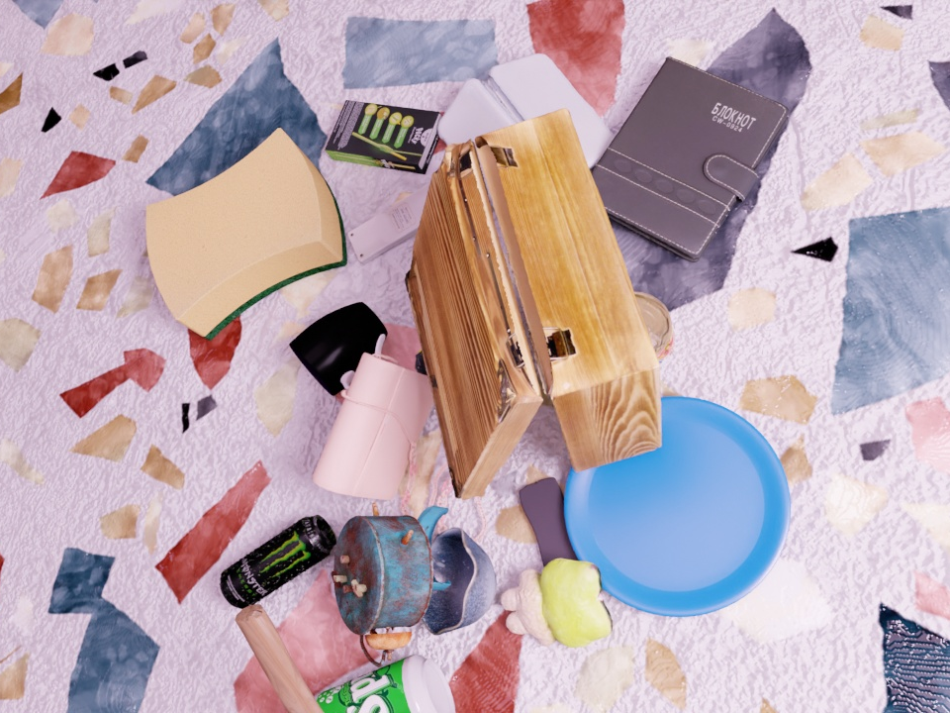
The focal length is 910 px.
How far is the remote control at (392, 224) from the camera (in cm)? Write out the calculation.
Opposite edges: (349, 243), (426, 198)
Actual span across the line of sight ≈ 11.5 cm
Apparent span = √((426 − 349)² + (243 − 198)²) = 89 px
Depth = focal length × actual span / apparent span = 910 × 11.5 / 89 = 117.6 cm
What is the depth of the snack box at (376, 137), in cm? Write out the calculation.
Opposite edges: (333, 126), (437, 142)
Actual span across the line of sight ≈ 14.1 cm
Apparent span = √((437 − 333)² + (142 − 126)²) = 105 px
Depth = focal length × actual span / apparent span = 910 × 14.1 / 105 = 122.2 cm
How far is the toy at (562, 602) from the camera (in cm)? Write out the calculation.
Opposite edges: (499, 601), (603, 601)
Actual span across the line of sight ≈ 10.5 cm
Apparent span = 603 − 499 = 104 px
Depth = focal length × actual span / apparent span = 910 × 10.5 / 104 = 91.9 cm
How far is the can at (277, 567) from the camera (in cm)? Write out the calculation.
Opposite edges: (224, 596), (331, 527)
Actual span across the line of sight ≈ 14.6 cm
Apparent span = √((331 − 224)² + (596 − 527)²) = 127 px
Depth = focal length × actual span / apparent span = 910 × 14.6 / 127 = 104.6 cm
